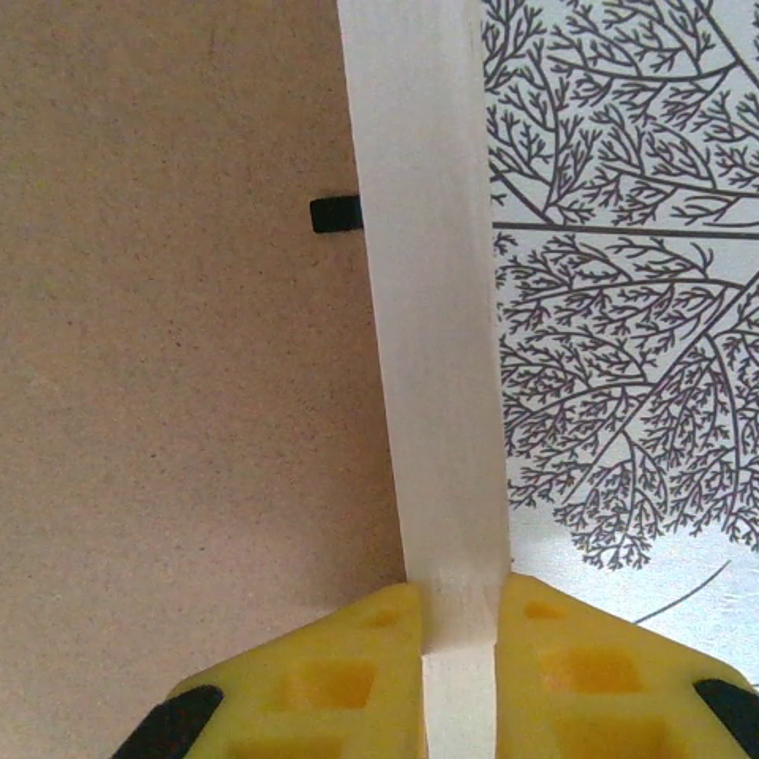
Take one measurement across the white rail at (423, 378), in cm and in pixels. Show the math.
Actual size ~ 1.6 cm
Opposite edges: (382, 381), (499, 374)
Size in the image = sqrt((499 - 382)**2 + (381 - 374)**2) = 117 px
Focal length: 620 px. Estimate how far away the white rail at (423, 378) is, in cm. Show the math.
Distance from the camera = focal length * actual size / size in the image = 620 * 1.6 / 117 = 8.5 cm
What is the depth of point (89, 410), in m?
0.098
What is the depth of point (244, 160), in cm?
8.6
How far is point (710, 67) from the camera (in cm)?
8.2
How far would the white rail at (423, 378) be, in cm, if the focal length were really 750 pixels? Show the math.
Distance from the camera = focal length * actual size / size in the image = 750 * 1.6 / 117 = 10.3 cm
